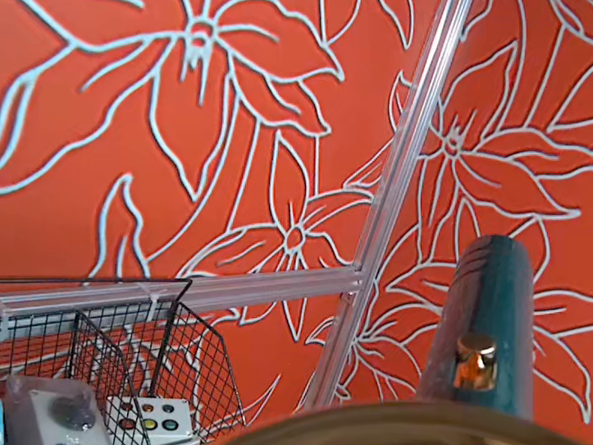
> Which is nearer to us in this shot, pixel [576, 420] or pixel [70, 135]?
pixel [70, 135]
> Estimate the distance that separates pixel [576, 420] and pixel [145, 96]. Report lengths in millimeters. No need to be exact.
665
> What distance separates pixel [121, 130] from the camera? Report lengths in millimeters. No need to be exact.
574
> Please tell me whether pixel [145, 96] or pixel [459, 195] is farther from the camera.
pixel [459, 195]
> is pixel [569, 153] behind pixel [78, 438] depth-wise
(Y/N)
Y
